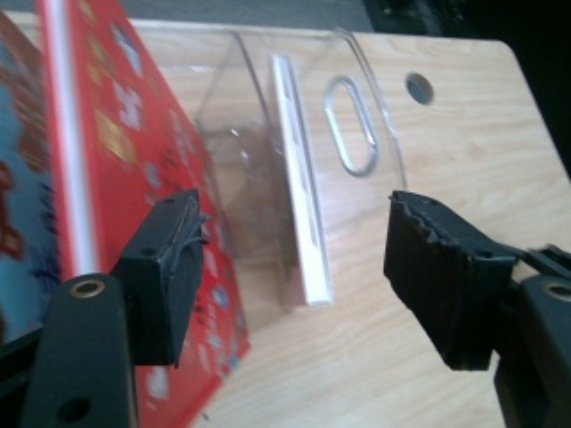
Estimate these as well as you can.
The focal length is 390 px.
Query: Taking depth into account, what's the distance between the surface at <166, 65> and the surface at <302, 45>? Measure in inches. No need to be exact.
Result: ~4 in
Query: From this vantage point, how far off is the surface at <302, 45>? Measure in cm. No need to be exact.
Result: ~30 cm
